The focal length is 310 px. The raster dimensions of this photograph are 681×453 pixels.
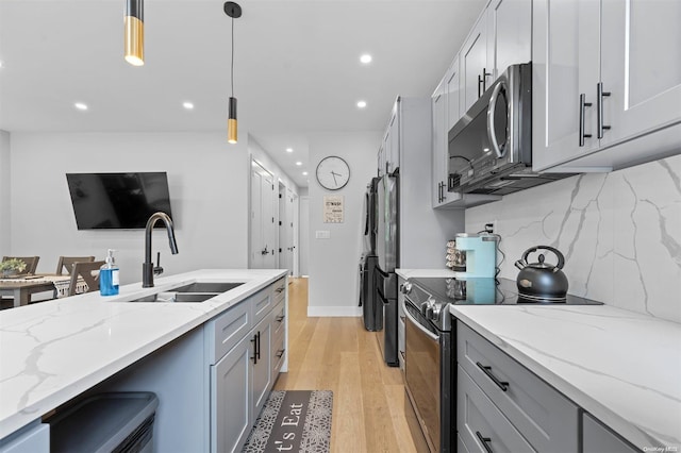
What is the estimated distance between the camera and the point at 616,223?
117 cm

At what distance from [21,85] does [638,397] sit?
501 cm

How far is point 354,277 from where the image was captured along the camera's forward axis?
4488 millimetres

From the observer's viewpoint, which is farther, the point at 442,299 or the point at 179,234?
the point at 179,234

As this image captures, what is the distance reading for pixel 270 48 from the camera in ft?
8.29

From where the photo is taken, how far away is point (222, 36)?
2.38 m

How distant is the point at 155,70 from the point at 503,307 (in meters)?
3.43

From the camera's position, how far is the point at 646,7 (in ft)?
2.44

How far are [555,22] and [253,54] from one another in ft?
7.45

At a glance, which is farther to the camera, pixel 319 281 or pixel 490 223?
pixel 319 281

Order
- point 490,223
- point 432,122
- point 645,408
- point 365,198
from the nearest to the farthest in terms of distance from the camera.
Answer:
point 645,408, point 490,223, point 432,122, point 365,198

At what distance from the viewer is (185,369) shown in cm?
119

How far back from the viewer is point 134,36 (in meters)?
1.04

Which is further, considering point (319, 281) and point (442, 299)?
point (319, 281)

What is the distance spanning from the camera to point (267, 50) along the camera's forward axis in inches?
101

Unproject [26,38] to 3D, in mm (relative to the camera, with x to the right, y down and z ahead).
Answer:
(-2513, -1501, 2451)

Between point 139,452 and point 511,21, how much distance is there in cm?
219

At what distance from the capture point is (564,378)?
1.92 ft

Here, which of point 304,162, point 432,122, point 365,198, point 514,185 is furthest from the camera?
point 304,162

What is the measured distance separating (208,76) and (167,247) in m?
2.79

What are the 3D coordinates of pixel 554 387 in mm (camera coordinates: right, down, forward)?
(438, 330, 627)

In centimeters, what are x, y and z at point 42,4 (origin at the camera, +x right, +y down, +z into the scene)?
(-203, -151, 209)

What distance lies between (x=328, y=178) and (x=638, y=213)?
12.2 ft
